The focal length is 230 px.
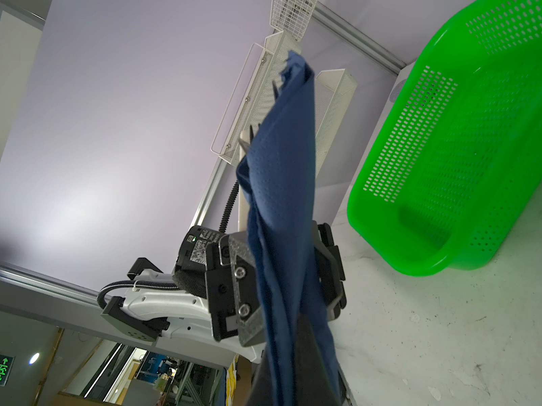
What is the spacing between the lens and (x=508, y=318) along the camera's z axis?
22.8 centimetres

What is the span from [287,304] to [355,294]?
471 millimetres

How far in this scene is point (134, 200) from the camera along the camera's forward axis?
28.26 inches

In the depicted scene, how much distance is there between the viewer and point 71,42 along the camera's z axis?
2.079 feet

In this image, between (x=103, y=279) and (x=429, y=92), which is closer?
(x=429, y=92)

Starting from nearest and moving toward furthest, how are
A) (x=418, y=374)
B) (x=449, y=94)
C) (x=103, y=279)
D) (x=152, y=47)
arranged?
1. (x=418, y=374)
2. (x=449, y=94)
3. (x=152, y=47)
4. (x=103, y=279)

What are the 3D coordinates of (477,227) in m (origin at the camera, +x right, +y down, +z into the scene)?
(0.225, 0.025, 0.231)

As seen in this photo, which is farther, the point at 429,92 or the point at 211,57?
the point at 211,57

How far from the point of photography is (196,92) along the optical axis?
67.4cm

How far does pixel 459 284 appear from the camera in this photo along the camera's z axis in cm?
28.9

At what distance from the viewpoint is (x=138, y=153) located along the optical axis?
27.35 inches

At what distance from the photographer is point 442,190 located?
0.362 m

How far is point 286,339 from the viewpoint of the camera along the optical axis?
0.234ft

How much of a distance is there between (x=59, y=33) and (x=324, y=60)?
2.370 feet

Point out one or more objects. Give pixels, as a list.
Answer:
- rumpled navy paper napkin [284,211]
- printed code label [201,247]

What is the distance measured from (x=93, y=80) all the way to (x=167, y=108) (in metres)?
0.196

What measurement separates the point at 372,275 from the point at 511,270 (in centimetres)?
23.9

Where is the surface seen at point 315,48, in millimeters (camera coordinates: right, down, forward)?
(141, -449, 686)
